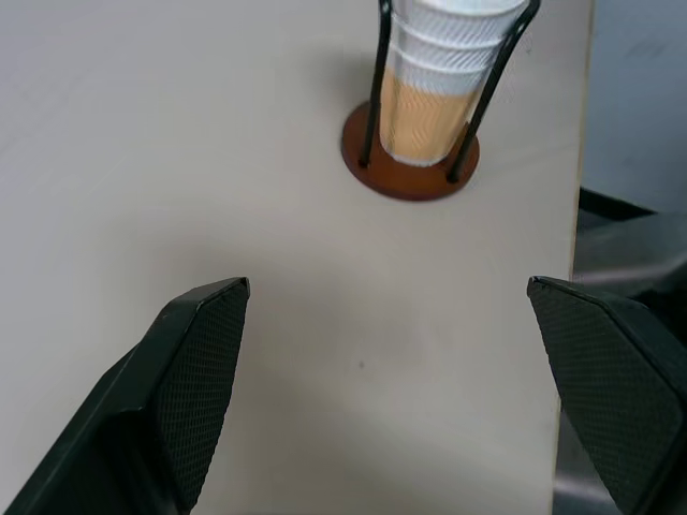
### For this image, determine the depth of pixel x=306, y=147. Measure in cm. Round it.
About 32 centimetres from the camera.

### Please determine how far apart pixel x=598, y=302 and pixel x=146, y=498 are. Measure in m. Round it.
It's about 0.08 metres.

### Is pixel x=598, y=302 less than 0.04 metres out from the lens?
No

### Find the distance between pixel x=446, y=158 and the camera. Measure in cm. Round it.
Roughly 31 centimetres from the viewpoint.

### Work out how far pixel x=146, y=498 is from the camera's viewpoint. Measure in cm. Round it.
Approximately 6 centimetres.

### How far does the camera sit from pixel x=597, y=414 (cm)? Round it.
Close to 8 centimetres.

